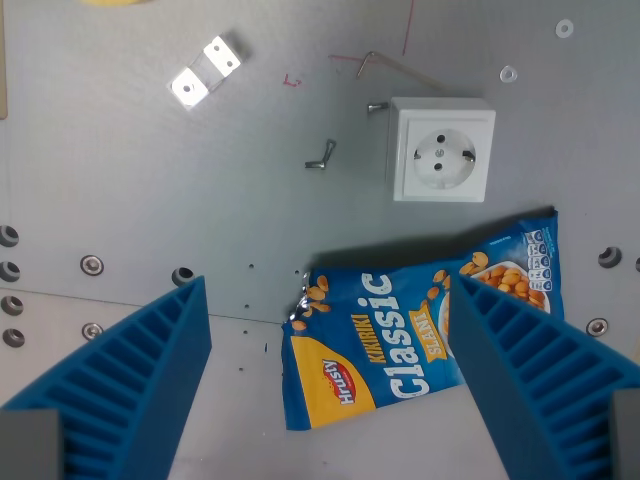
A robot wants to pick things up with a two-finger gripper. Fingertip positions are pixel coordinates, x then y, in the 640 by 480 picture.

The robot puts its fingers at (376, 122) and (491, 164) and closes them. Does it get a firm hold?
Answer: Yes

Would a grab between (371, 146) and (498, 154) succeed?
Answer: Yes

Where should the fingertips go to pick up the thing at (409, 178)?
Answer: [[375, 146], [496, 146]]

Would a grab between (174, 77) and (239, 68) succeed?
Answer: No

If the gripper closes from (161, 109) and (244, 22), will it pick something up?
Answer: Yes

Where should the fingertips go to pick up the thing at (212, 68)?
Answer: [[181, 47], [231, 97]]

